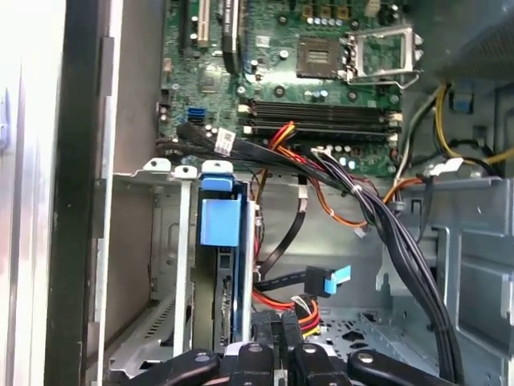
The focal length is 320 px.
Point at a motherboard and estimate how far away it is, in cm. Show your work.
Pixel: (252, 66)
Endpoints: (162, 72), (402, 89)
Size in pixels = sqrt((402 - 162)^2 + (89 - 72)^2) = 241 px
True size: about 24.3 cm
Depth = focal length * true size / size in pixels = 320 * 24.3 / 241 = 32.3 cm
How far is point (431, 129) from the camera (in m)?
0.331
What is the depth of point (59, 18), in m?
0.334
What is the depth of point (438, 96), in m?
0.311
